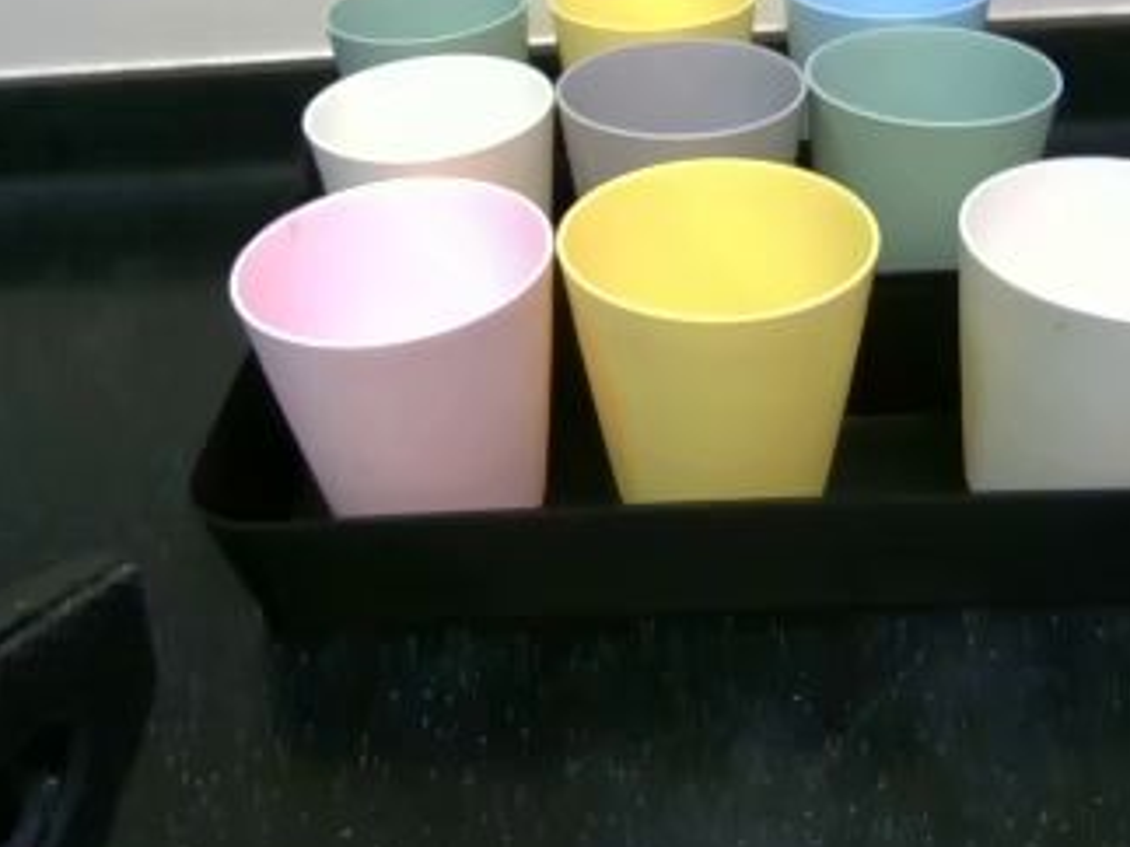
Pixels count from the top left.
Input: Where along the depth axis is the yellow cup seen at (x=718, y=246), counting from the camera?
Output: It's roughly 317 millimetres from the lens.
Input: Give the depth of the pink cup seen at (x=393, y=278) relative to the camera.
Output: I'd say 313 millimetres.
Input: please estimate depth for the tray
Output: Close to 280 millimetres.
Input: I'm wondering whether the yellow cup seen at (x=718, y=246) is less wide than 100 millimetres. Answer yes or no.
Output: Yes.
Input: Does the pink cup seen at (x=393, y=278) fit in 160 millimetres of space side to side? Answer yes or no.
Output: Yes.
